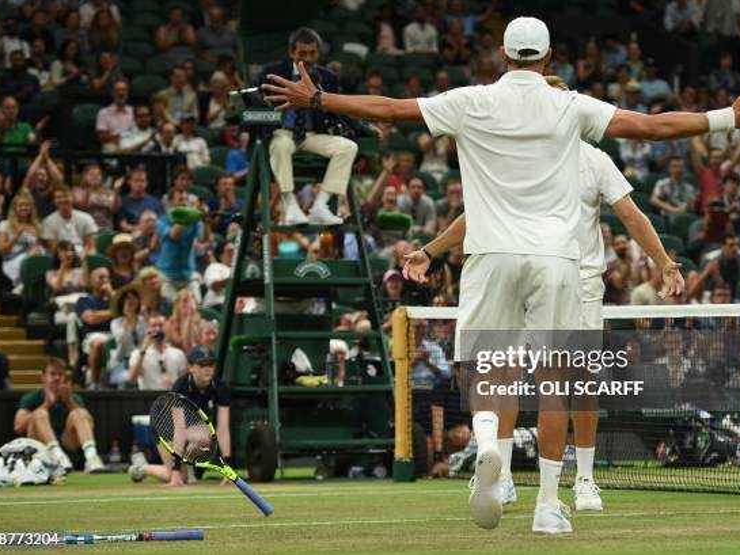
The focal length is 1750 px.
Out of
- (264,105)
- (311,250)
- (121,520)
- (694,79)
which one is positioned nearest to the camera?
(121,520)

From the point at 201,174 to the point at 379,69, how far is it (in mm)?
4953

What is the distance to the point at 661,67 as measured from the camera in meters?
32.7

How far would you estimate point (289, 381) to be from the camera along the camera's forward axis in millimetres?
16398

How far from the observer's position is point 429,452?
16636mm

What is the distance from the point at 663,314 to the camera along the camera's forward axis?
13831mm

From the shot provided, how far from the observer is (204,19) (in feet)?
92.7

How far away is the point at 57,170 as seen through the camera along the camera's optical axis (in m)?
22.9

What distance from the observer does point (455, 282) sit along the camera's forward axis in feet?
72.0

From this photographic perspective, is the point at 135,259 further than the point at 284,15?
Yes

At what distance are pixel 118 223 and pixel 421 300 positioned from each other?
592 cm

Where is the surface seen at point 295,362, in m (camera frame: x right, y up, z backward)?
(-0.71, -0.81, -16.62)

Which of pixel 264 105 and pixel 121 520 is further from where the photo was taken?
pixel 264 105

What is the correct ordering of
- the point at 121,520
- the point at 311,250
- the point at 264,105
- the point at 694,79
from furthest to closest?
the point at 694,79, the point at 311,250, the point at 264,105, the point at 121,520

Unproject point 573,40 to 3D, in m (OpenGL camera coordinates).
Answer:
(3.74, 4.36, -32.12)

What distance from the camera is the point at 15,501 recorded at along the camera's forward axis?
13.3 meters

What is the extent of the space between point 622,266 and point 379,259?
10.6ft

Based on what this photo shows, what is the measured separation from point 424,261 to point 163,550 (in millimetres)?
2268

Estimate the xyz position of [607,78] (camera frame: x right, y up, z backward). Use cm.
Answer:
(410, 345, -3025)

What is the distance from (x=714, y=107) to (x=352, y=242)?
9894 mm

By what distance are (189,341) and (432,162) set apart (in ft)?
24.6

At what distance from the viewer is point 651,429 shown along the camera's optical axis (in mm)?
16539

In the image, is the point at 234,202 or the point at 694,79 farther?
the point at 694,79
